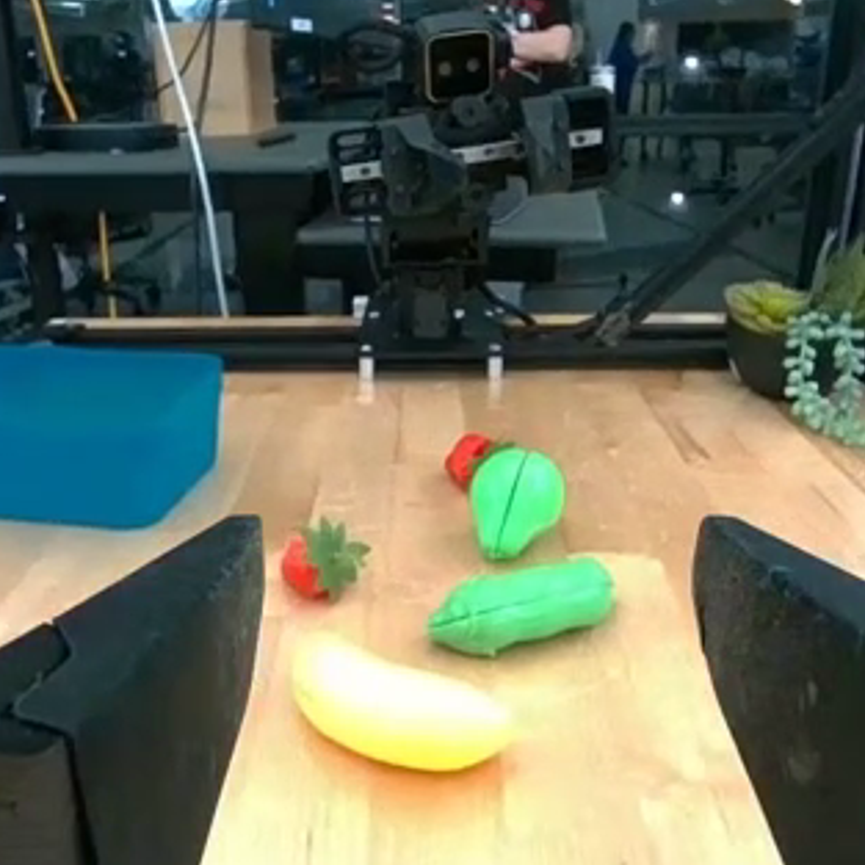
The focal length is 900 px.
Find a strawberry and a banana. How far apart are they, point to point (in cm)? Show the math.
Strawberry: at (324, 556), depth ≈ 42.7 cm
Banana: at (404, 714), depth ≈ 32.0 cm
Offset across the image ≈ 5.4 cm
Depth offset = 42.7 - 32.0 = 10.7 cm
Distance = √(offset across the image² + depth offset²) = √(5.4² + 10.7²) = 12.0 cm
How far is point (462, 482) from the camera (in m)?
0.540
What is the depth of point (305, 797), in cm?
31.6
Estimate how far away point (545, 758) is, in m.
0.332
